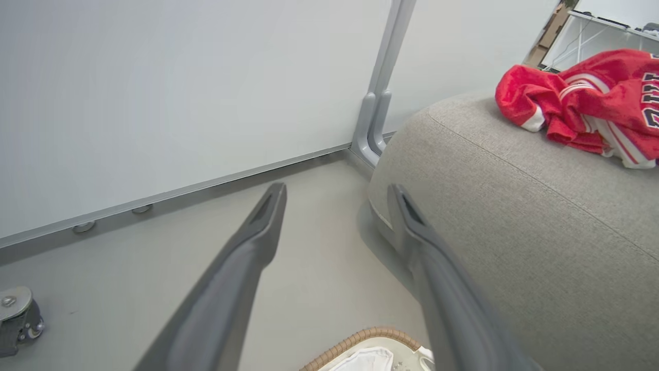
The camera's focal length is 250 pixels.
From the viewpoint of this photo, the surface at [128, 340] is 356 mm away.
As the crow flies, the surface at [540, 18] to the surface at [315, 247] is 1318 mm.
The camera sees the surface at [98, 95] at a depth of 327 mm.
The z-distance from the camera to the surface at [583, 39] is 2762 mm.
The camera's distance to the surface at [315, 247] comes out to 544 mm.
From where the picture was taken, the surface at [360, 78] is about 613 mm away.
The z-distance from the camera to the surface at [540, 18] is 1013 mm.
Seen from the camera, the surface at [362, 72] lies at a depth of 607 mm.
